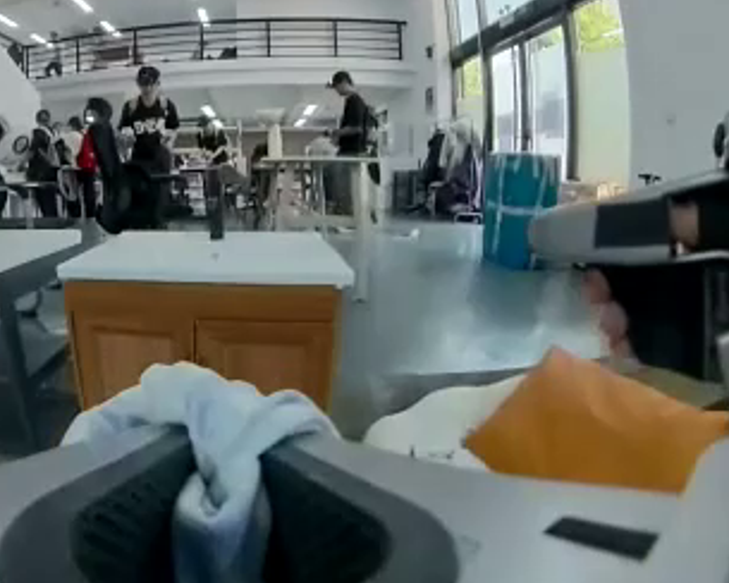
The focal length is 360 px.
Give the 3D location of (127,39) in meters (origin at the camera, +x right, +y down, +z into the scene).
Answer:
(-3.886, -4.627, 4.523)

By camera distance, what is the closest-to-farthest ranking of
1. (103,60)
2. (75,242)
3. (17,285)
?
(17,285)
(75,242)
(103,60)

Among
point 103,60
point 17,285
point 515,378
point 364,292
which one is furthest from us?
point 103,60

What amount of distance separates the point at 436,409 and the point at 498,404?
0.19 metres

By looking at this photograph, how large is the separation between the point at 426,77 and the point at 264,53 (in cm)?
287.2

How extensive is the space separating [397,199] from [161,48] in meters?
5.21

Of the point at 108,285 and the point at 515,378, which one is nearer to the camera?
the point at 108,285

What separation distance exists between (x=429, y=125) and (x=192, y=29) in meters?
4.53

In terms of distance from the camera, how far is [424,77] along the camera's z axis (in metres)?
5.91

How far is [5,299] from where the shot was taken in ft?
1.79

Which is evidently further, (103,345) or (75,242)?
(75,242)

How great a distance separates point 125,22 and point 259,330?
7197 millimetres

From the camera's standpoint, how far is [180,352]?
0.68 m

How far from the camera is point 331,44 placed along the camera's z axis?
223.71 inches

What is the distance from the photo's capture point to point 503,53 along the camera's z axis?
456.2cm

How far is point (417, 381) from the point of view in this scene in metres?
1.37

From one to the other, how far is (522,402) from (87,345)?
3.590 ft

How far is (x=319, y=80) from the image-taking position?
19.240 ft

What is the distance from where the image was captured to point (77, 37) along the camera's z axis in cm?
408.1

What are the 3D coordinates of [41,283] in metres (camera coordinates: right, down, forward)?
(-0.809, 0.002, 0.674)

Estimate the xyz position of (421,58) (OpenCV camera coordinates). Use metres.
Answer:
(1.261, -3.957, 5.859)

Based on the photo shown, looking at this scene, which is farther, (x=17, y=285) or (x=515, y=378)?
(x=515, y=378)

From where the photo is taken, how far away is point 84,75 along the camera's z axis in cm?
433.3
